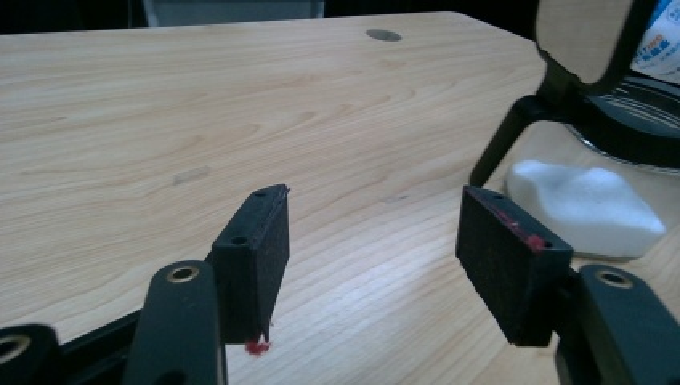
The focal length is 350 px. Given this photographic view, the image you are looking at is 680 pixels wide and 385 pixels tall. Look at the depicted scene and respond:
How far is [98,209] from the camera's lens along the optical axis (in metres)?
0.181

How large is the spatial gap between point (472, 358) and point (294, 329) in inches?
2.99

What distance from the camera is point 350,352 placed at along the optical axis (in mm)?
141

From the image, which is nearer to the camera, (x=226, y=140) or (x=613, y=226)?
(x=613, y=226)

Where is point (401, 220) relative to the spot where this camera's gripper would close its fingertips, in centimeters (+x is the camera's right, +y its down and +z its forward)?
(2.6, 1.0, 9.1)

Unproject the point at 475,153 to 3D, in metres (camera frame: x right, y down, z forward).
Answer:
(0.107, -0.030, 0.271)

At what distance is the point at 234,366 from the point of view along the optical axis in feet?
0.430

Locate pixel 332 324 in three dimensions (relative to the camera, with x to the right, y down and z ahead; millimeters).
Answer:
(-3, 57, 149)

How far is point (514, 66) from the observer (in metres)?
0.449

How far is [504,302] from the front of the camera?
7.8 centimetres

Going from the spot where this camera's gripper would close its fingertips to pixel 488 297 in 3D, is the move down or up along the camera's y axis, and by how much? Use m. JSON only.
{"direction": "down", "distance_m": 0.019}

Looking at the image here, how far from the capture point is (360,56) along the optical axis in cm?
39.9

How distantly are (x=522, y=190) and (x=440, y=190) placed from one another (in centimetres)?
4.8

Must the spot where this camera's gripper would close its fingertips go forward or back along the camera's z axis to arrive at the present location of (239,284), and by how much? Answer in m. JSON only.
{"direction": "back", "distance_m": 0.042}

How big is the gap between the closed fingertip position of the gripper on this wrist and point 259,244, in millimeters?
49

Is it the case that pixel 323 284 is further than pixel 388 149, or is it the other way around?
pixel 388 149

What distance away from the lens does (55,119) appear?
0.234 metres

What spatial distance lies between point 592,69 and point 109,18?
5.528 feet

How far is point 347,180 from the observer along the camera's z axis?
0.739ft

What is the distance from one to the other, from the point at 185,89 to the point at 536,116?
0.854ft

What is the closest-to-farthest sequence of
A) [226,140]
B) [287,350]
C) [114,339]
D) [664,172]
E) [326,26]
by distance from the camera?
[114,339]
[287,350]
[664,172]
[226,140]
[326,26]

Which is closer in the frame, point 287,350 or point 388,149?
point 287,350

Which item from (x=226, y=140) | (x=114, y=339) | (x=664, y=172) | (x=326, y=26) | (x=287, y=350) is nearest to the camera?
(x=114, y=339)

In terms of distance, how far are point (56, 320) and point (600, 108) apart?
24.7 centimetres

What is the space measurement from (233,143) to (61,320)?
0.455 feet

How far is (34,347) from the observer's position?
5.2cm

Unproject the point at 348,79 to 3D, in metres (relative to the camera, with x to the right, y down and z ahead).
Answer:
(0.010, -0.113, 0.348)
